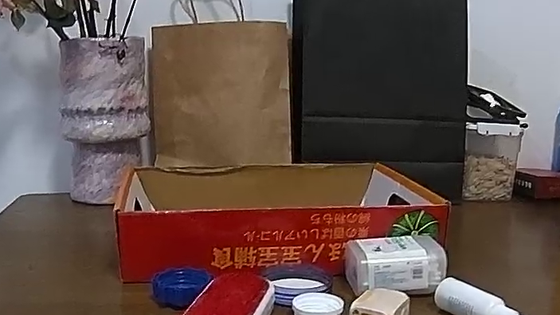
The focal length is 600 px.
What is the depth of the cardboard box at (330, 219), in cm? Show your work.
Real span ~ 32.5 cm
Endpoints: (116, 225), (448, 217)
Apparent span = sqrt((448 - 116)**2 + (225 - 217)**2) = 332 px
Depth = focal length * real span / apparent span = 600 * 32.5 / 332 = 58.7 cm
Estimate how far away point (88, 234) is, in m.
0.71
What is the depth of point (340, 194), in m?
0.79
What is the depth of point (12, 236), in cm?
70.3
